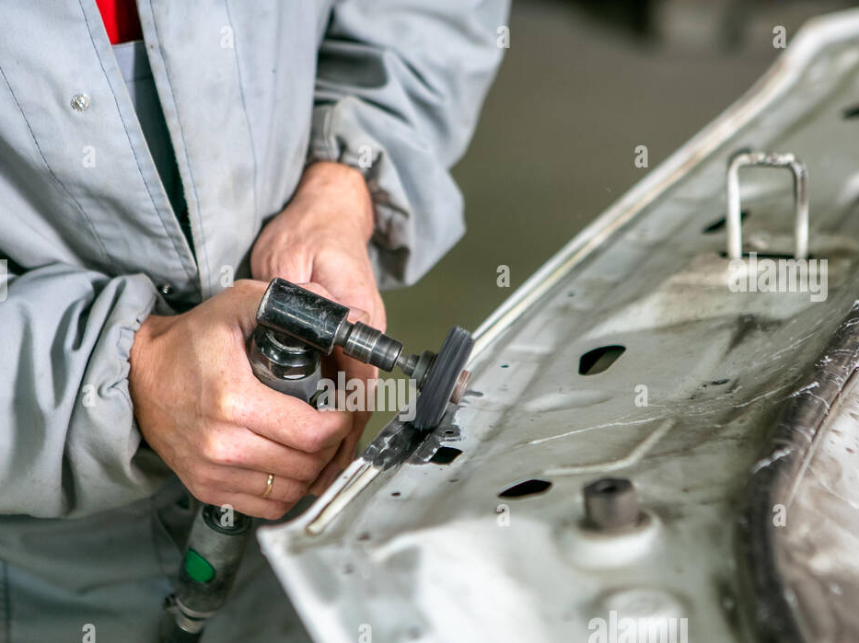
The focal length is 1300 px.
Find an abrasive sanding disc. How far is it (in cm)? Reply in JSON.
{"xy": [442, 378], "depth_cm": 76.3}
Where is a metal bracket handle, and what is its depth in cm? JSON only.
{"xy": [736, 196], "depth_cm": 88.8}
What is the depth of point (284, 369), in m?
0.791
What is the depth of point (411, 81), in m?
1.012
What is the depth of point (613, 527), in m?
0.686
